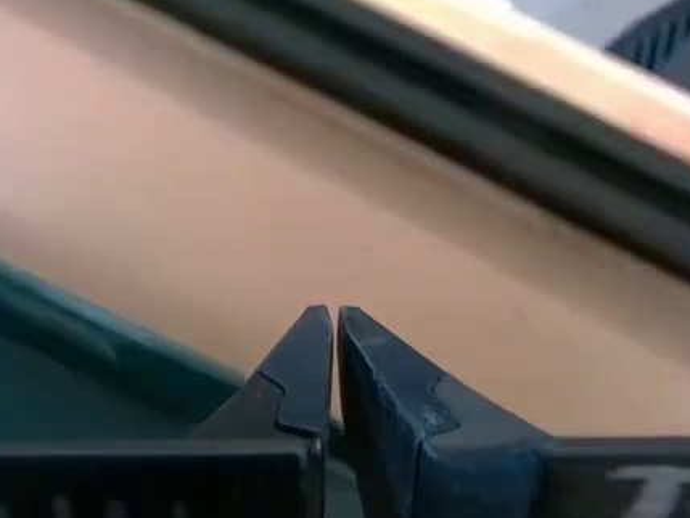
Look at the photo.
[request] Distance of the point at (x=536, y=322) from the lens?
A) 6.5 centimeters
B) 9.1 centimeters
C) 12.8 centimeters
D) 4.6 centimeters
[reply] C) 12.8 centimeters
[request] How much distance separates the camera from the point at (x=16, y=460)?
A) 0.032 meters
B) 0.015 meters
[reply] A) 0.032 meters
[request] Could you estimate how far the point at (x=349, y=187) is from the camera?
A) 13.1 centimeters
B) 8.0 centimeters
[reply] A) 13.1 centimeters
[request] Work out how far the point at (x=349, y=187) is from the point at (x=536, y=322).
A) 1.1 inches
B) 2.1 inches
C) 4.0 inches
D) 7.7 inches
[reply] B) 2.1 inches
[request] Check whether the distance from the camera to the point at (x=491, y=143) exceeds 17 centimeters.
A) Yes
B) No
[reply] B) No
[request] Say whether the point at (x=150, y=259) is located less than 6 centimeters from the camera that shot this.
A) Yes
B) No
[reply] B) No
